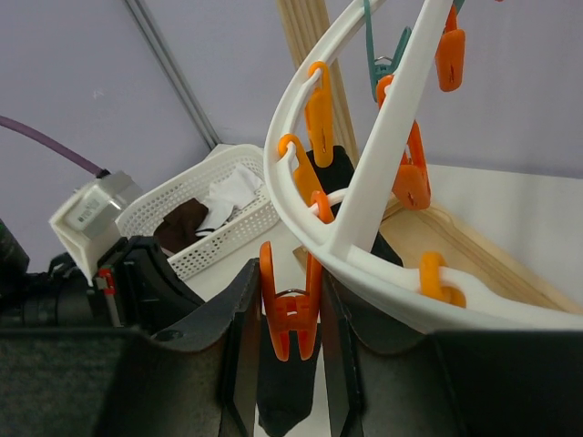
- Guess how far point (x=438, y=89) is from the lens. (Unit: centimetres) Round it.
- ~59 cm
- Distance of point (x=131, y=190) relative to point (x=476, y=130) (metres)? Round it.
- ~0.58 m
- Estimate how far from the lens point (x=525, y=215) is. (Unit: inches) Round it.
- ~22 in
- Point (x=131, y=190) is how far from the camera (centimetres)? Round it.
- ~25 cm
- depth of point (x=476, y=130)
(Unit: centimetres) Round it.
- ~61 cm
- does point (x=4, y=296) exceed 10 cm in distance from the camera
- yep
